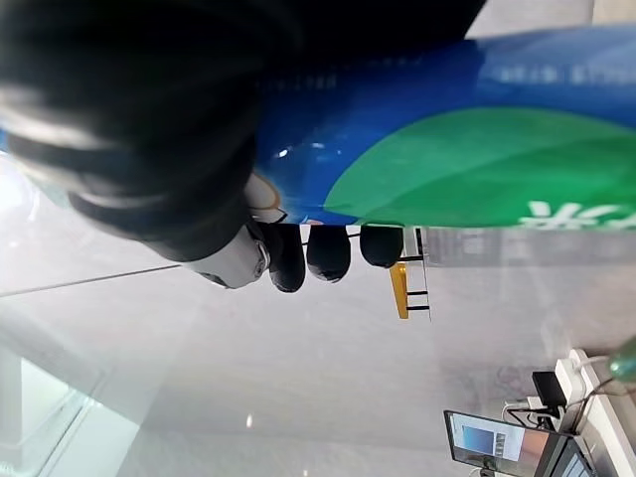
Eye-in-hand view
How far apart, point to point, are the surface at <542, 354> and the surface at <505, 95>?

34.1 inches

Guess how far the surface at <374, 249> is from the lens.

4.9 inches

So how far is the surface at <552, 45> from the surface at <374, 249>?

3.0 inches

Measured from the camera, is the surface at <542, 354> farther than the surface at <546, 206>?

yep

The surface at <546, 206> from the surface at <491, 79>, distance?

1.4 inches

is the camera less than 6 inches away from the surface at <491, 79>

yep

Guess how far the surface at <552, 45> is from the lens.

2.5 inches

